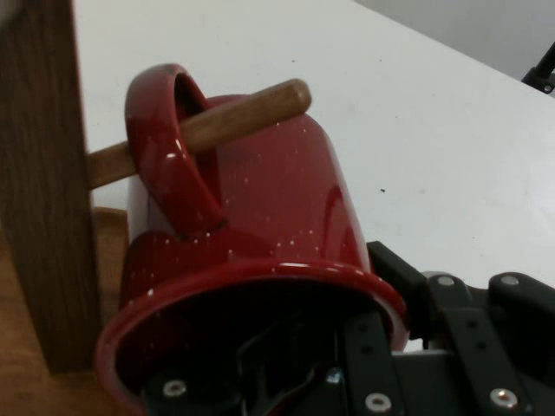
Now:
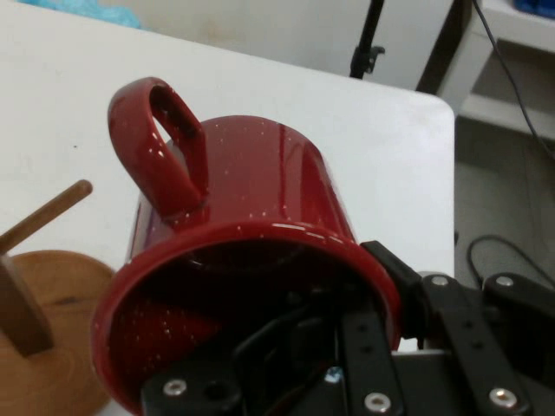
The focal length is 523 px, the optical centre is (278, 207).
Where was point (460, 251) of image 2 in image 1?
hidden
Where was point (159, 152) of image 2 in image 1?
moved
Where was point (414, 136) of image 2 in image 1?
out of view
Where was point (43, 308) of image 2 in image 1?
[104, 298]
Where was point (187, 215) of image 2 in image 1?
moved
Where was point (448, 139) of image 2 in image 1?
out of view
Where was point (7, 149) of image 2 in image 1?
[102, 65]
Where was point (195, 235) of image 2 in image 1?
moved
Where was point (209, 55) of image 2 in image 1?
[374, 23]
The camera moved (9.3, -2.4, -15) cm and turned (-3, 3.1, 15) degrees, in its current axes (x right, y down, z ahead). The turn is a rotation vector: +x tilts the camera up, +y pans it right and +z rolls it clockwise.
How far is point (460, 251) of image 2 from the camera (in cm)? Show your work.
Match in image 1: hidden, so can't triangulate
Depth ≈ 133.8 cm
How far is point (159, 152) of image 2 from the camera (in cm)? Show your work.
Match in image 1: it moved, so can't triangulate
Depth ≈ 13.0 cm
